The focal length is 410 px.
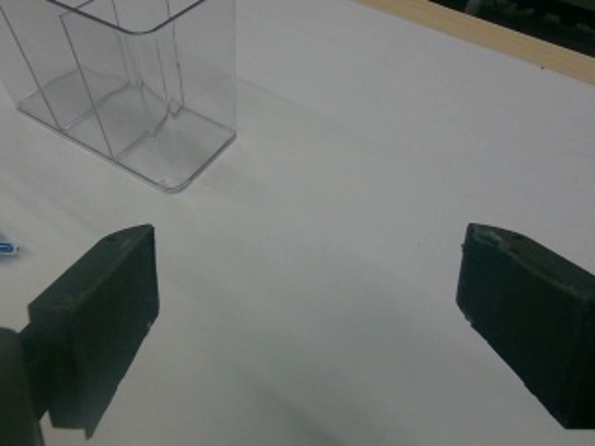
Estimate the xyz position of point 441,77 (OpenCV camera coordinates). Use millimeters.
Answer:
(101, -103, 291)

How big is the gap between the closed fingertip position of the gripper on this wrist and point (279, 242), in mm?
83

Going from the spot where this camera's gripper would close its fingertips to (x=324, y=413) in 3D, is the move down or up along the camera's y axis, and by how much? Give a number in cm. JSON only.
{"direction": "down", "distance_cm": 6.5}

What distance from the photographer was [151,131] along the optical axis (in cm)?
17.2

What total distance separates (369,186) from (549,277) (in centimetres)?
15.2

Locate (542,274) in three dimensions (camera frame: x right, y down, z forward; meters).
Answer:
(0.044, 0.009, 0.075)

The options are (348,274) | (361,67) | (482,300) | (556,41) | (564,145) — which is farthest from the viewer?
(556,41)

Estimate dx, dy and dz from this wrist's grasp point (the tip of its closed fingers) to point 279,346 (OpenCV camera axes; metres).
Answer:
(-0.009, 0.044, 0.052)

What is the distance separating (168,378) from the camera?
0.499 ft

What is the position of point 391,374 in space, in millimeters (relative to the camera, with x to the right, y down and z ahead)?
(37, 60, 163)

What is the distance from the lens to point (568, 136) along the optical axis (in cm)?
26.3

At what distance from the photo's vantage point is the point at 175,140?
0.598ft

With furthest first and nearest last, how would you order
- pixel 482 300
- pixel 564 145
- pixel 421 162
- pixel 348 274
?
pixel 564 145, pixel 421 162, pixel 348 274, pixel 482 300

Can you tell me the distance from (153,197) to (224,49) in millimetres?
81

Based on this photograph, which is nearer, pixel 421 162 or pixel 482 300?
pixel 482 300

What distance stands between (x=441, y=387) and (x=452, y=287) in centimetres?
4.7

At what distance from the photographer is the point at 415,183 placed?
0.227 metres

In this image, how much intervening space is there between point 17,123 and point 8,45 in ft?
0.186

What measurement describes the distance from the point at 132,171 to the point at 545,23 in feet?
5.973

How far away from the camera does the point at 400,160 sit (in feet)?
0.776

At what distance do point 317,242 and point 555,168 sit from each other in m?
0.154

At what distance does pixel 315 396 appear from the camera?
15.5 cm

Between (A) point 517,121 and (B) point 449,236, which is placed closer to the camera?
(B) point 449,236

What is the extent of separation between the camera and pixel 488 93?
28.3cm

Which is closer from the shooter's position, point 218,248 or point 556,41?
point 218,248

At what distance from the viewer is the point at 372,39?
0.314 meters

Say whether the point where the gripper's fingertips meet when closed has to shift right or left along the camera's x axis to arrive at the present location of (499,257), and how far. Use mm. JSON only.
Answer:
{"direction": "right", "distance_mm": 39}
